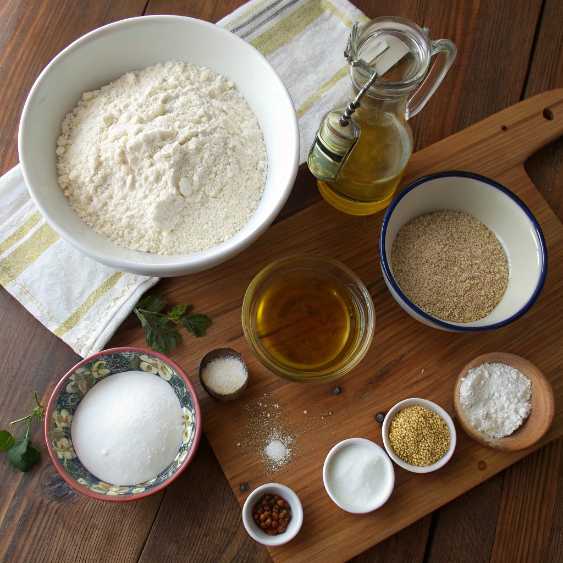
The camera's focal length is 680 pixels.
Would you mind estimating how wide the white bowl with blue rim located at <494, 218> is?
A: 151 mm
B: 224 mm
A

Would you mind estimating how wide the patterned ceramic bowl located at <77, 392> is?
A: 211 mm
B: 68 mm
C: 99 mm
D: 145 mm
D

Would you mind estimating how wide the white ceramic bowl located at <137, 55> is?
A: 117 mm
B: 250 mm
B

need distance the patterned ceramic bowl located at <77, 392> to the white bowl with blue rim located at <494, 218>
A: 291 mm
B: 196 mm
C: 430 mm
C

